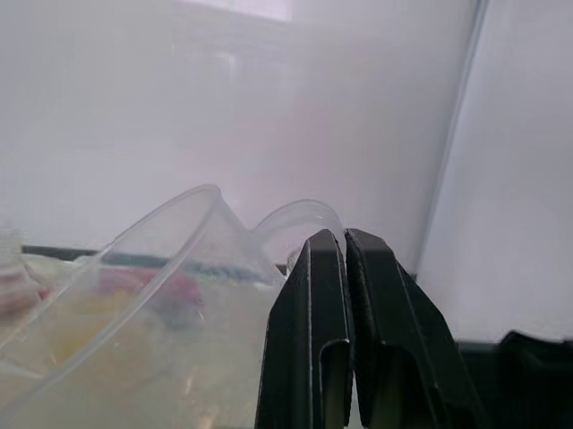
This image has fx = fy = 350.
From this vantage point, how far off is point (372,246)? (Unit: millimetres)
79
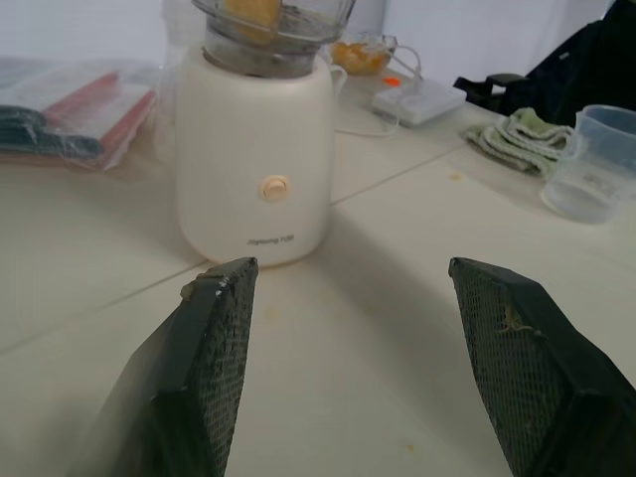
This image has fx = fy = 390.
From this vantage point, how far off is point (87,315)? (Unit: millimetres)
272
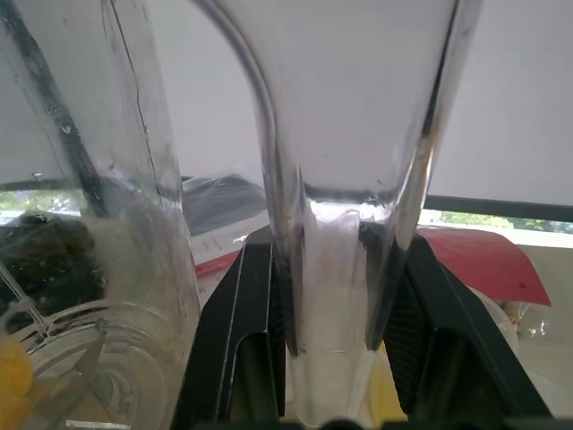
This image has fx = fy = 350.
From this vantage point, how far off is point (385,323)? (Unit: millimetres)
75
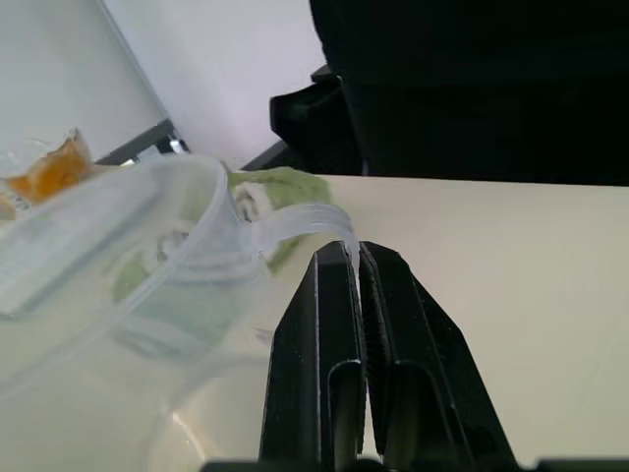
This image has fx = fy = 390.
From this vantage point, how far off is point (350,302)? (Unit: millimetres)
68
